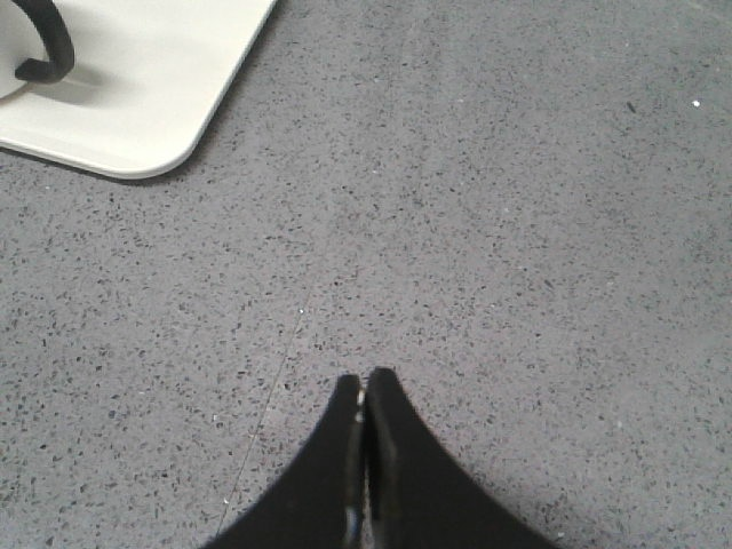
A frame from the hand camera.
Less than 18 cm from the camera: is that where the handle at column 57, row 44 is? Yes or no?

No

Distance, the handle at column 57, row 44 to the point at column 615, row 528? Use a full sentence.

The distance of the handle at column 57, row 44 from the point at column 615, row 528 is about 35.8 cm.

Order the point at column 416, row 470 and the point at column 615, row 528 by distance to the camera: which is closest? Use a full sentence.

Measured from the camera, the closer of the point at column 416, row 470 and the point at column 615, row 528 is the point at column 416, row 470.

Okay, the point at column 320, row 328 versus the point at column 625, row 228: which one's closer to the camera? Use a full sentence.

Between the point at column 625, row 228 and the point at column 320, row 328, the nearer to the camera turns out to be the point at column 320, row 328.

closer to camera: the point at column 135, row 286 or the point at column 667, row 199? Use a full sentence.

Of the point at column 135, row 286 and the point at column 667, row 199, the lower depth value goes to the point at column 135, row 286.

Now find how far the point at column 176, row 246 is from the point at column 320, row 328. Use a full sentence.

The distance of the point at column 320, row 328 from the point at column 176, row 246 is about 8.8 cm.

